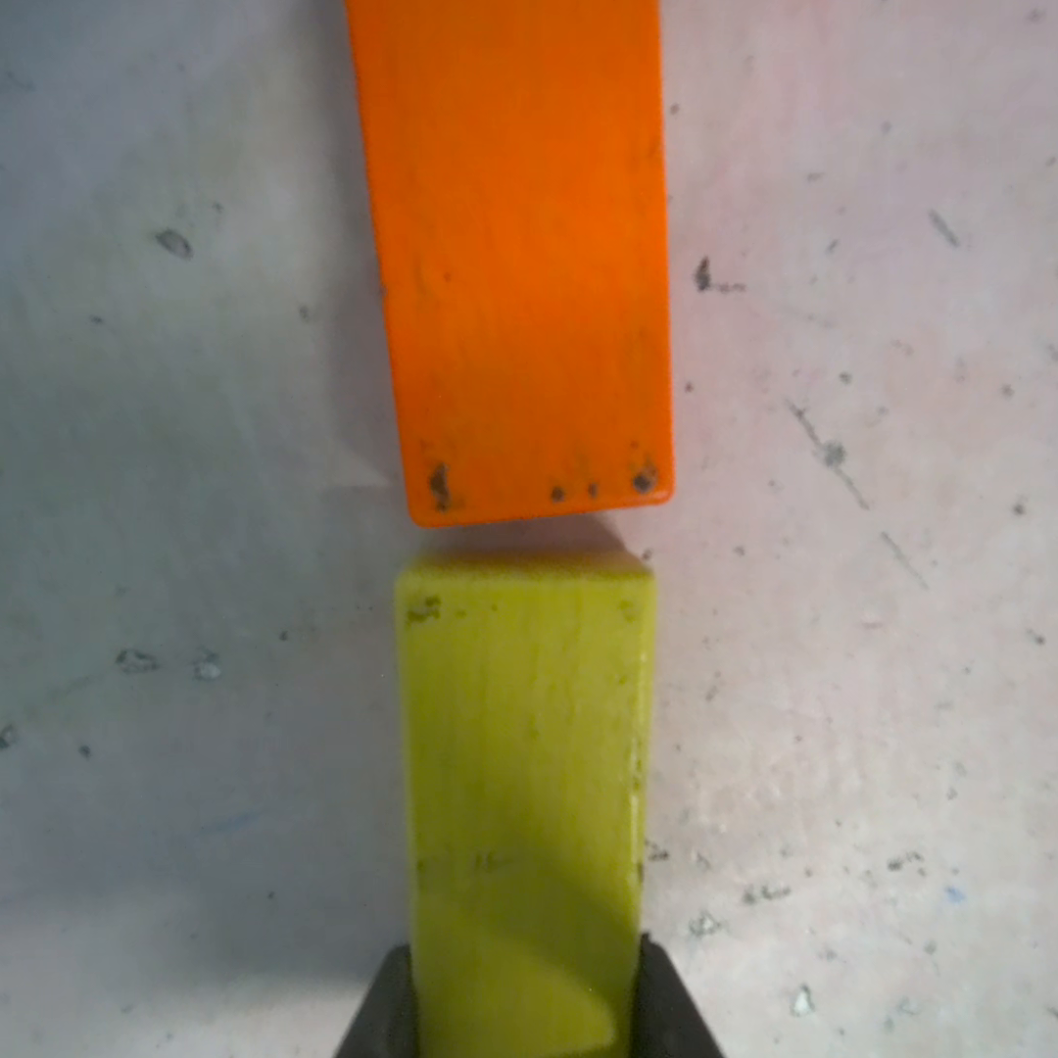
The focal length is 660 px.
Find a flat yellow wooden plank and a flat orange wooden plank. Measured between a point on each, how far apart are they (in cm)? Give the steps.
Flat yellow wooden plank: at (527, 748), depth ≈ 7.3 cm
Flat orange wooden plank: at (522, 239), depth ≈ 6.4 cm
Offset in the image plane ≈ 4.8 cm
Depth offset = 7.3 - 6.4 = 0.9 cm
Total distance = √(offset in the image plane² + depth offset²) = √(4.8² + 0.9²) = 4.9 cm
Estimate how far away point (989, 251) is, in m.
0.077
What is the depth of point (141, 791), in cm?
8.9
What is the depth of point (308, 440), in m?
0.079
